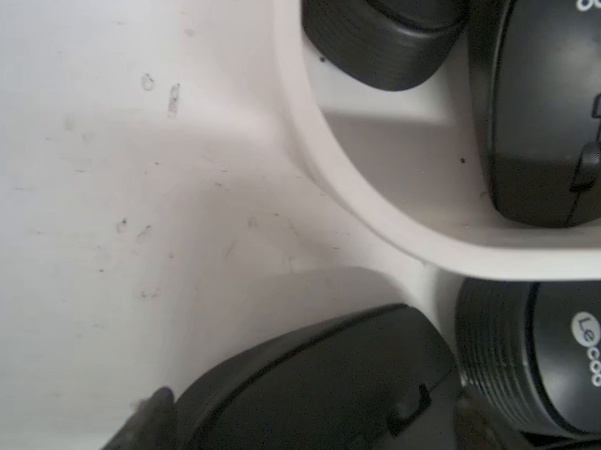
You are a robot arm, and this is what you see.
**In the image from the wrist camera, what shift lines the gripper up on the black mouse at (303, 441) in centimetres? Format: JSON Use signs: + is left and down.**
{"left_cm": 0.3, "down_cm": 1.1}

